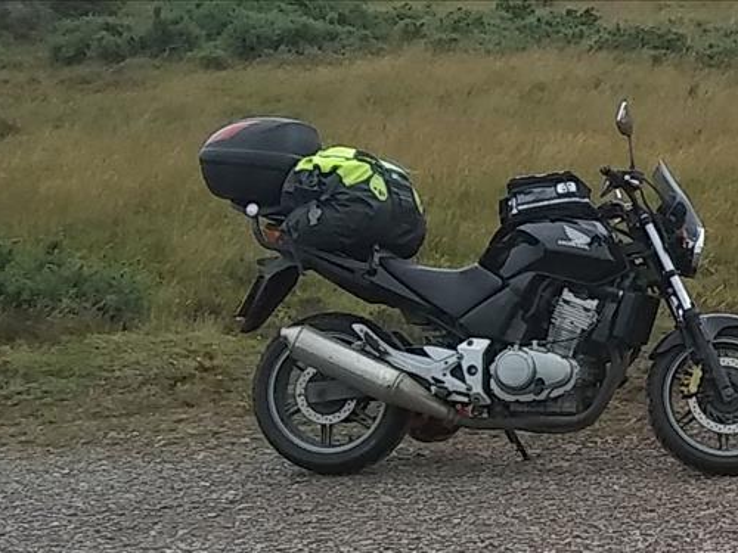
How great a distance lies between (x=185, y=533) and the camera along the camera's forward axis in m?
4.91

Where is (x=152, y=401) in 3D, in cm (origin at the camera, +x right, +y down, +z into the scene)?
(-98, 57, 676)

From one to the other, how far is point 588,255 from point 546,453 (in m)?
0.81

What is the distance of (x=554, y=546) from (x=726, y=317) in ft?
4.22

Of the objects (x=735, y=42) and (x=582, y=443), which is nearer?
(x=582, y=443)

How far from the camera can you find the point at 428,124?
15.6 metres

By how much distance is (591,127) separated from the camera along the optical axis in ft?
49.6

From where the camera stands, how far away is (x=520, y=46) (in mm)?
24833

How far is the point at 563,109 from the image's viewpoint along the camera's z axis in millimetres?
16700

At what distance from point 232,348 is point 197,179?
555cm

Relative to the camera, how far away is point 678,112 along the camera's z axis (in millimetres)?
15956

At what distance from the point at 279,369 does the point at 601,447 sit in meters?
1.26

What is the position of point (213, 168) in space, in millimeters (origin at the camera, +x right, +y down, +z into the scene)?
(-588, -407, 5641)

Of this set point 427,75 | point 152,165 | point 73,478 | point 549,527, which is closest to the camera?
point 549,527

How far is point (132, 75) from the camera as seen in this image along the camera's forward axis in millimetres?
24430

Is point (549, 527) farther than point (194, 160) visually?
No

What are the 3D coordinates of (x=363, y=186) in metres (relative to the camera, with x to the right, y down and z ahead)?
(-0.02, -0.33, 5.48)

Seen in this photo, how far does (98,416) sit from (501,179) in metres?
5.83

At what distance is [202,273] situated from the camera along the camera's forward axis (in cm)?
960

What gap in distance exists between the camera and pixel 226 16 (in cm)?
2990

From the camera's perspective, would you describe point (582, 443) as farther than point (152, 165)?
No

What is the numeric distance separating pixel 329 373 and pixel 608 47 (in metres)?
19.0

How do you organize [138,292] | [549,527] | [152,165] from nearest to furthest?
[549,527] → [138,292] → [152,165]
